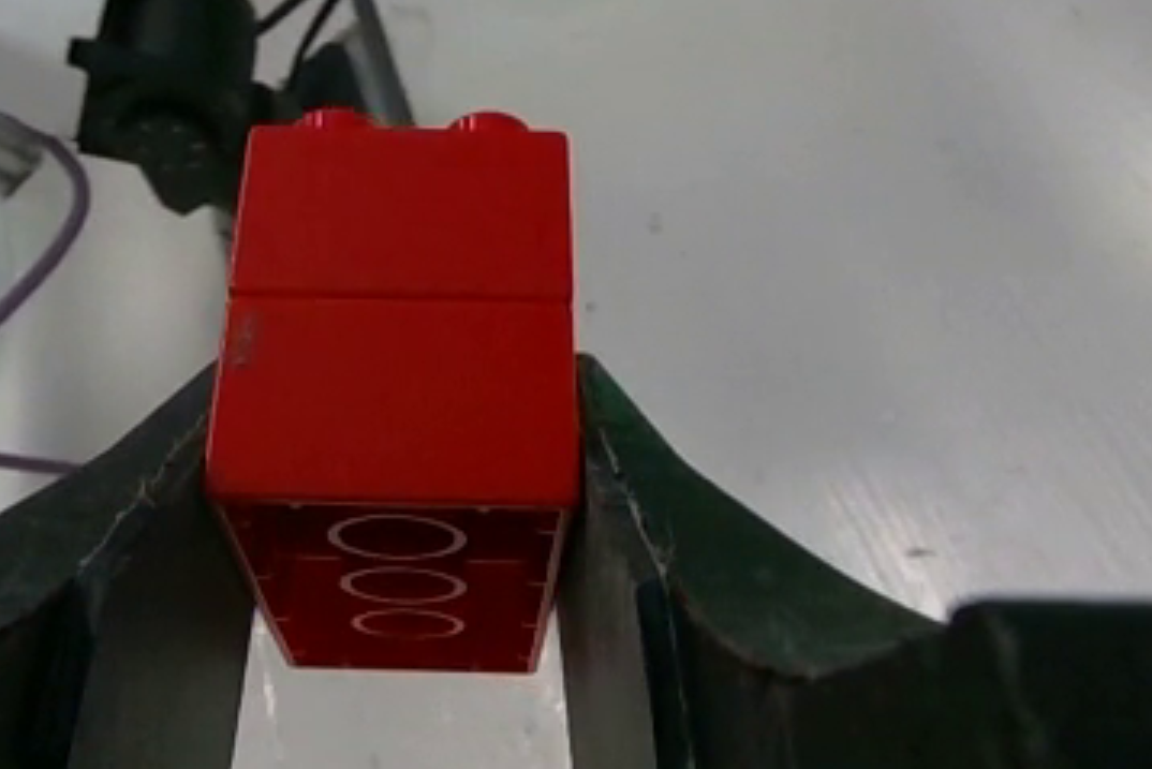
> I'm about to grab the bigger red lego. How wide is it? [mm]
Best guess: 32 mm.
